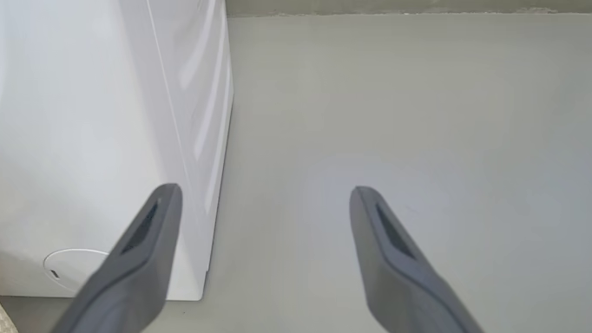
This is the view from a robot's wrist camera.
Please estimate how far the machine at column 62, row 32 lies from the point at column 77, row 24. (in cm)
1.2 centimeters
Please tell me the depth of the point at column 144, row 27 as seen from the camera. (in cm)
26.8 centimeters
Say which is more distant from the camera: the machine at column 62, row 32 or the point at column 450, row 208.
the point at column 450, row 208
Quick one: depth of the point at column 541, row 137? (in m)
0.701 meters
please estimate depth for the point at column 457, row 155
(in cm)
67.5 centimeters
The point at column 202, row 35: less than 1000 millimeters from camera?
yes
